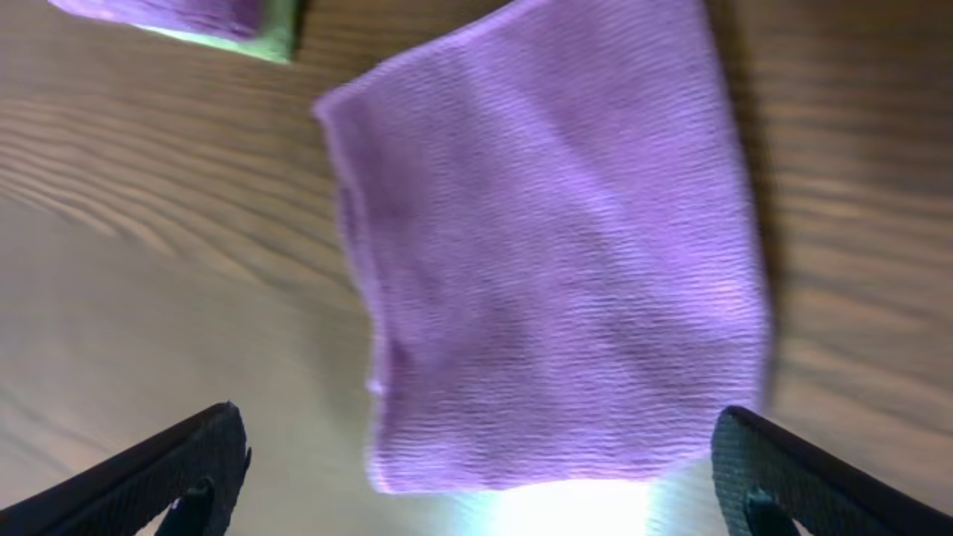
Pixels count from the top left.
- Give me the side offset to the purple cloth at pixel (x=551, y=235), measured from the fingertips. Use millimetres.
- I'd say 28 millimetres right.
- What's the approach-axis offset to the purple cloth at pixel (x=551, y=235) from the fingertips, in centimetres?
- Approximately 9.0 centimetres.
